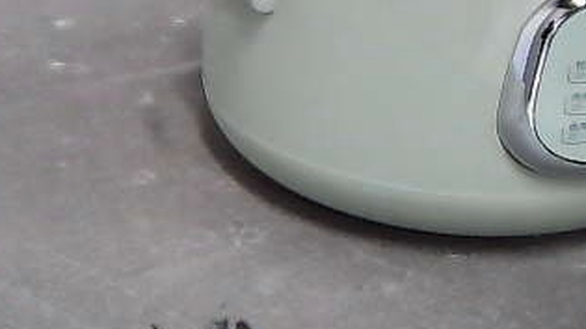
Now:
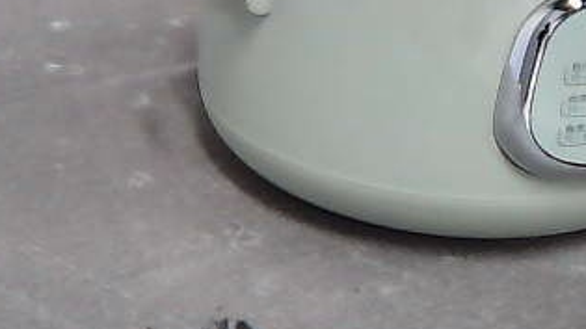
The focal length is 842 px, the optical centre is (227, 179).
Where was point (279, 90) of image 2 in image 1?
[283, 88]
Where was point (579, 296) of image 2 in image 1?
[582, 294]
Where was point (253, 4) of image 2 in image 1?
[257, 2]
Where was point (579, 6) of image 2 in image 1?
[583, 4]
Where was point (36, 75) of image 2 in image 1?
[39, 73]
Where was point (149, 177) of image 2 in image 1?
[153, 175]
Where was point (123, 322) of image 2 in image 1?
[127, 319]
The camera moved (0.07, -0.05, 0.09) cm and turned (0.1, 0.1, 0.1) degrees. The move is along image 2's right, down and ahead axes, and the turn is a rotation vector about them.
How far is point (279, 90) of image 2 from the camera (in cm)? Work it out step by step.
Match in image 1: (283, 88)
Lens distortion: small
With the camera's turn undone = (283, 88) rotated by (-0.1, -0.1, -0.1) degrees = (281, 89)
Shift in x = 281 - 279 = 2 px, too small to triangulate
Estimated depth ≈ 33.9 cm
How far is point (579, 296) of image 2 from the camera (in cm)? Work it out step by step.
Match in image 1: (582, 294)
Lens distortion: small
With the camera's turn undone = (582, 294) rotated by (-0.1, -0.1, -0.1) degrees = (581, 295)
Shift in x = 581 - 579 = 2 px, too small to triangulate
Estimated depth ≈ 32.7 cm
